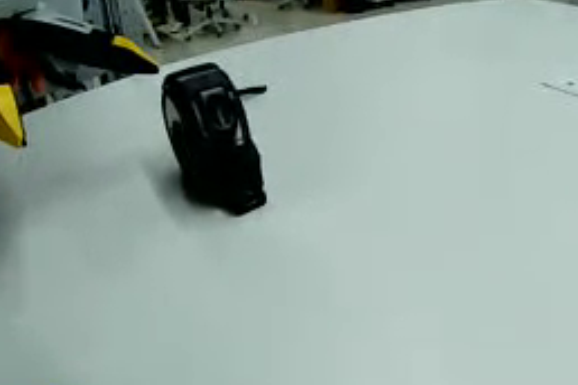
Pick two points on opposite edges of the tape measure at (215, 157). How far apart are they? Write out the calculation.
Real size ~ 10.2 cm
Edges: (195, 64), (227, 209)
Size in pixels = sqrt((227 - 195)**2 + (209 - 64)**2) = 148 px
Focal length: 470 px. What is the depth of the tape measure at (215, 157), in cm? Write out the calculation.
Depth = focal length * real size / size in pixels = 470 * 10.2 / 148 = 32.4 cm
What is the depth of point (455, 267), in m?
0.251
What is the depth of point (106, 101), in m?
0.552
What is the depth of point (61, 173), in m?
0.384
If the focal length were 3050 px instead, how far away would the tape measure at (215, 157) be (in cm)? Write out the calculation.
Depth = focal length * real size / size in pixels = 3050 * 10.2 / 148 = 210.2 cm
